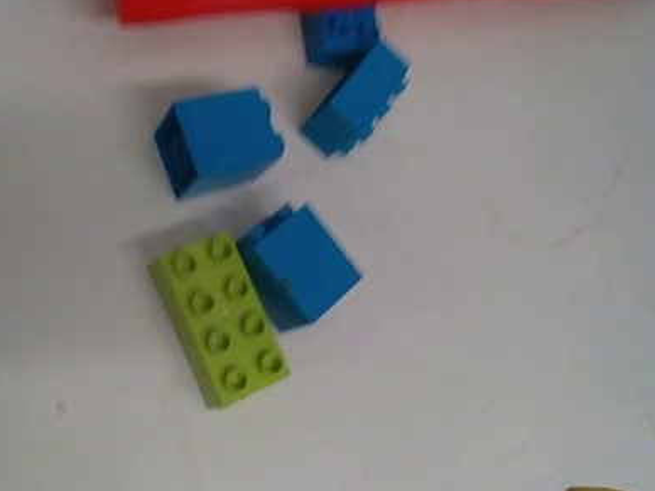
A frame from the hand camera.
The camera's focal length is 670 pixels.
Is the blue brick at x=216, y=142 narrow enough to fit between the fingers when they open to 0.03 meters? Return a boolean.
false
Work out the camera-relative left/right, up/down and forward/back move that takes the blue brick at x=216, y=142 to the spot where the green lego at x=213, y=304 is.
left by 0.001 meters, down by 0.063 meters and back by 0.004 meters
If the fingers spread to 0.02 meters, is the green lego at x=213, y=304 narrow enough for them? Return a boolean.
false
